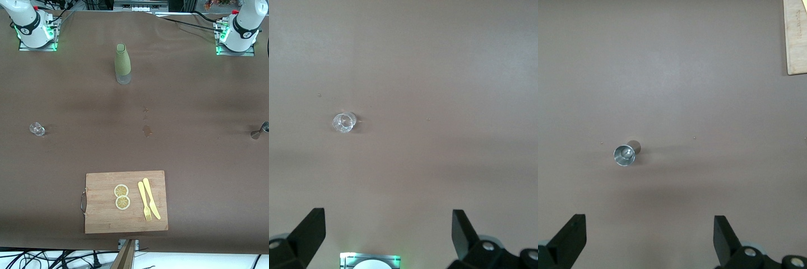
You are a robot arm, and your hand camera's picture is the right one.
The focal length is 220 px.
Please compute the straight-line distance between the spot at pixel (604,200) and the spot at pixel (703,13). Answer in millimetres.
~566 millimetres
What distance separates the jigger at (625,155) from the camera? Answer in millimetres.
~495 millimetres
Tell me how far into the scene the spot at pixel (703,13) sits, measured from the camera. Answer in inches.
~21.8 inches
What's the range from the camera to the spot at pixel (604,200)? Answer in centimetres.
~60.8 centimetres
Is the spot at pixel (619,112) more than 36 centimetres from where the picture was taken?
yes
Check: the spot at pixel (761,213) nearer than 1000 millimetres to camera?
yes
